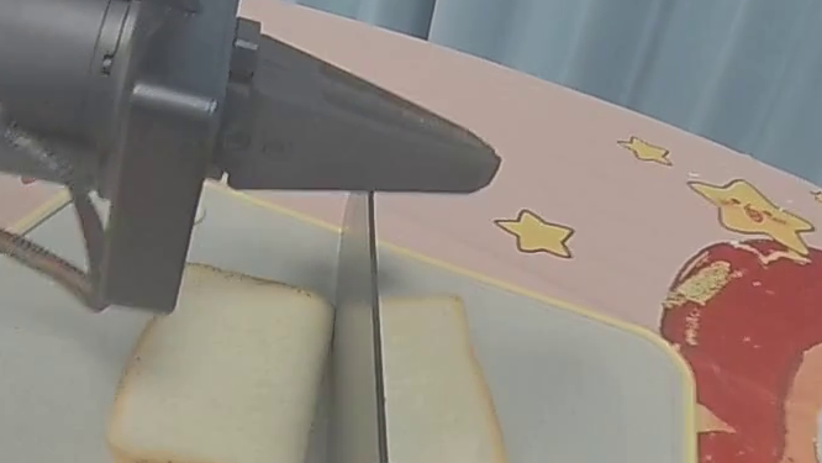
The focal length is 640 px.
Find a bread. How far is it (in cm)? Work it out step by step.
Location: (221, 385)
Opposite edges: (129, 363), (317, 406)
Size in pixels = √((317 - 129)² + (406 - 363)²) = 193 px
Physical size ≈ 5.4 cm
Depth = focal length · physical size / size in pixels = 640 · 5.4 / 193 = 17.9 cm
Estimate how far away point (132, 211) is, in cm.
11.0
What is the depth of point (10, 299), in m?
0.198
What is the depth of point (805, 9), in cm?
72.7
